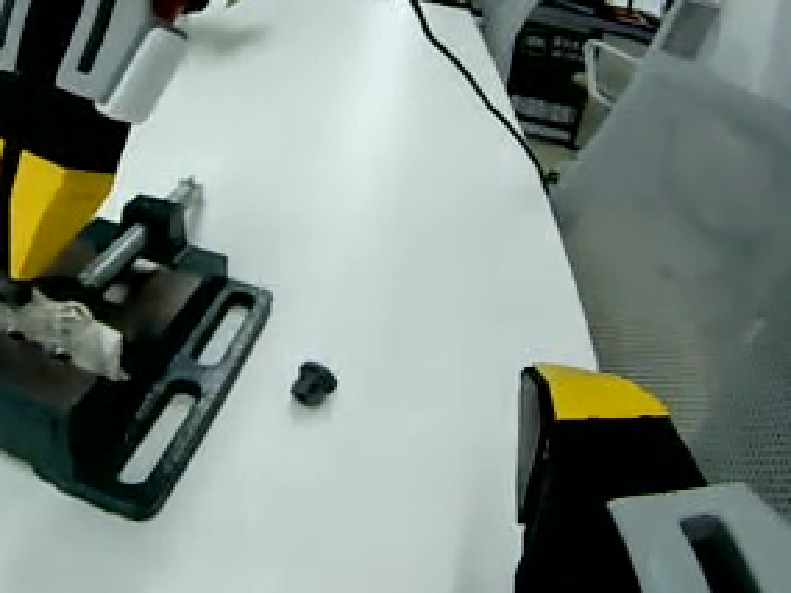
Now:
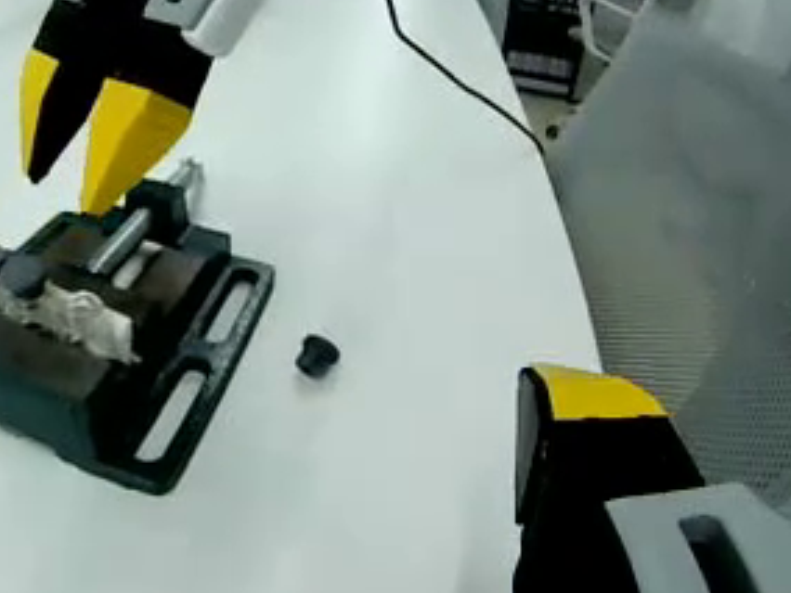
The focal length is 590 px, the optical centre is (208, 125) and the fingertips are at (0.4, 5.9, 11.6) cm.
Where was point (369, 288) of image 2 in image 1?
[366, 315]
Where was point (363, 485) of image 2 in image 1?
[357, 514]
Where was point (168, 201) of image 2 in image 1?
[165, 219]
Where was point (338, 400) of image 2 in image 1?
[334, 427]
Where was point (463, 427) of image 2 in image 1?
[458, 452]
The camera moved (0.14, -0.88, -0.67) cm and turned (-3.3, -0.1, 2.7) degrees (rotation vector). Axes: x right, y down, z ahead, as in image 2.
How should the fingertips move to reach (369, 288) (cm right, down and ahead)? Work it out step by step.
Same point in image 1: (366, 315)
Lens distortion: too large to triangulate
Estimated depth ≈ 31.5 cm
Right of the camera ≈ 9.1 cm
Down from the camera ≈ 9.2 cm
From the fingertips = (right, down, depth) - fingertips = (9.1, 9.2, 31.5) - (0.4, 5.9, 11.6) = (8.7, 3.3, 19.9) cm
Would the fingertips close on that exact spot? no
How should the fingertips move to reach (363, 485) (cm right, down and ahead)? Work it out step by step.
Same point in image 1: (357, 514)
Lens distortion: too large to triangulate
Estimated depth ≈ 19.5 cm
Right of the camera ≈ 6.1 cm
Down from the camera ≈ 14.2 cm
From the fingertips = (right, down, depth) - fingertips = (6.1, 14.2, 19.5) - (0.4, 5.9, 11.6) = (5.7, 8.3, 7.9) cm
Would the fingertips close on that exact spot? no
